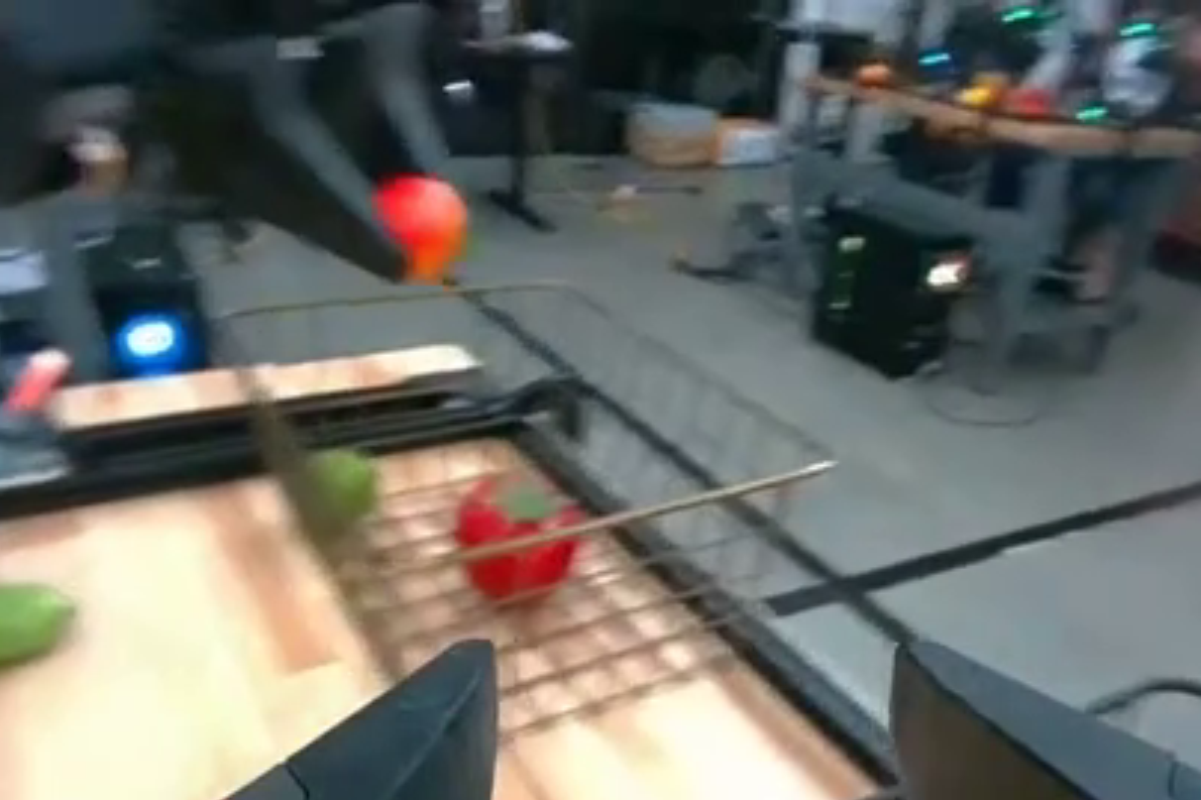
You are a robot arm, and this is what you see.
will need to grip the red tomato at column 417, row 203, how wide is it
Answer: around 2.4 centimeters
